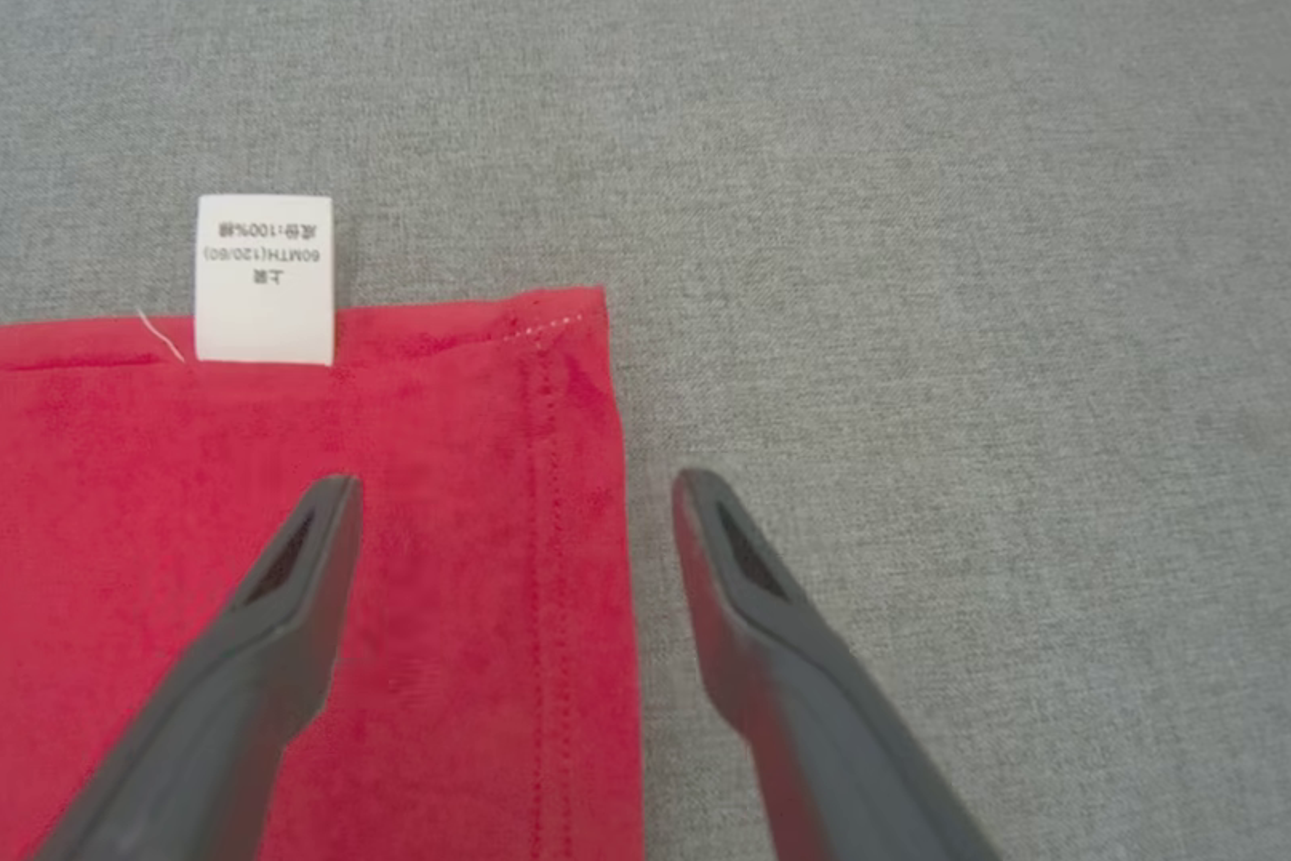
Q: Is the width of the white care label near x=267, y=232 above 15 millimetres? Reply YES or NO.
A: YES
